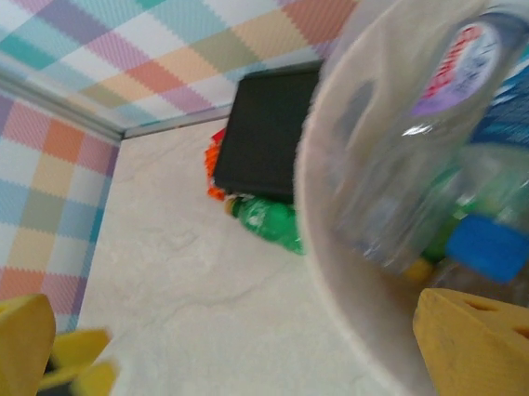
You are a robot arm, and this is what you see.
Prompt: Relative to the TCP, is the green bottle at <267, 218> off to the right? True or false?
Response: true

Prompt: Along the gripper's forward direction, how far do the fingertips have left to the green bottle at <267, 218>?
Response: 37.0 cm

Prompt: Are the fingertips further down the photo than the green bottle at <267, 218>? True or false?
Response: true

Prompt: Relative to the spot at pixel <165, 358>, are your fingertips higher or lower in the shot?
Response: higher

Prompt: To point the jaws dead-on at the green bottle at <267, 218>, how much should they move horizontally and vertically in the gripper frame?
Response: right 5.3 cm; down 21.3 cm

